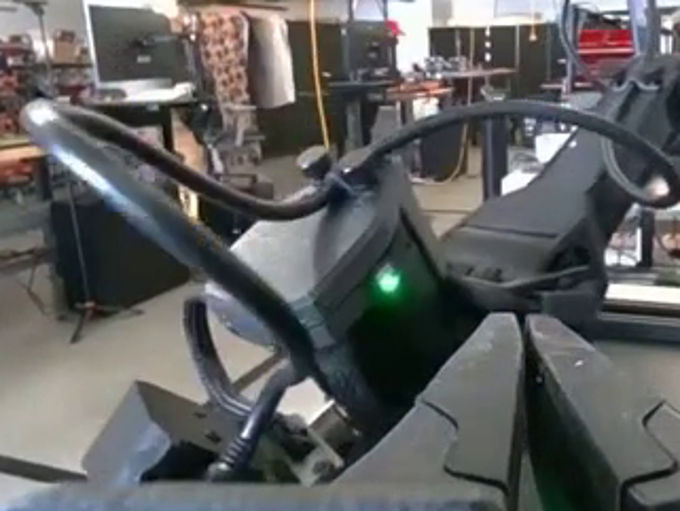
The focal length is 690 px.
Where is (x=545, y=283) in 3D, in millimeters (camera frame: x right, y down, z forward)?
(85, 12, 276)

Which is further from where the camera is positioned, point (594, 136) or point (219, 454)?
point (594, 136)

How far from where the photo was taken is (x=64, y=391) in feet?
9.28

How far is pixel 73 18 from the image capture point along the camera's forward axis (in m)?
4.80

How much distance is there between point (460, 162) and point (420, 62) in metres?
1.04

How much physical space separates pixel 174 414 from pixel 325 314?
62 millimetres

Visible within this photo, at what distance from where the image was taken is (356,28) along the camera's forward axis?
4.92 metres

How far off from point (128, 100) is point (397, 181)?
4.07 meters

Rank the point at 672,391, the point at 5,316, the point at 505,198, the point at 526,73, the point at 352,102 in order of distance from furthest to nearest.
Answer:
the point at 352,102 > the point at 526,73 > the point at 5,316 > the point at 672,391 > the point at 505,198

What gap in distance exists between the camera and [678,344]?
663mm

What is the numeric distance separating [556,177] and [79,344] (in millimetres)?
3218

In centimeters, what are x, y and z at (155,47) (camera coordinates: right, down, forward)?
(-105.3, -121.7, 420.9)

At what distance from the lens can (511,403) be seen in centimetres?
7.2

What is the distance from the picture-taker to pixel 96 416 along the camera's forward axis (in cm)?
256.7

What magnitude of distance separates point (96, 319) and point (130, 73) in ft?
4.76

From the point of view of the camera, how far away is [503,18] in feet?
15.45

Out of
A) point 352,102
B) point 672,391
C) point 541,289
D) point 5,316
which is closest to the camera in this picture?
point 541,289

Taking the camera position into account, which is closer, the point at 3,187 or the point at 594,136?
the point at 594,136

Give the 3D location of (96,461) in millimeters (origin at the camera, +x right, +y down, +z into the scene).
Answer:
(-75, 64, 234)

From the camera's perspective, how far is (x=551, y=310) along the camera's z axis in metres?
0.27

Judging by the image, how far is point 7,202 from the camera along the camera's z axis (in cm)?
391.3

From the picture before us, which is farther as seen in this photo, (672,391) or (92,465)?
(672,391)

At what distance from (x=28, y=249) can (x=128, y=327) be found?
3.949 ft
